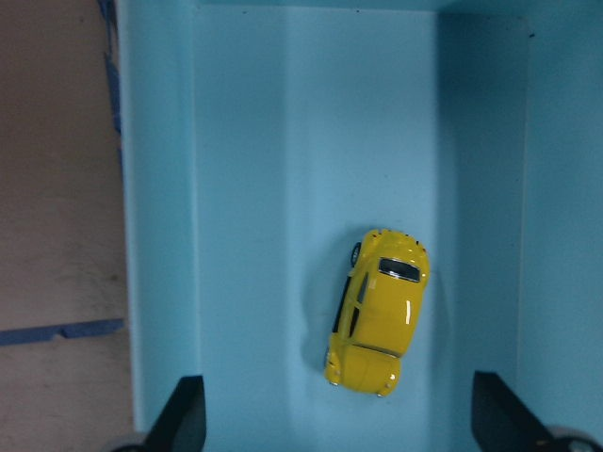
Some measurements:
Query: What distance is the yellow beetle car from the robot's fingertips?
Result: around 10.1 centimeters
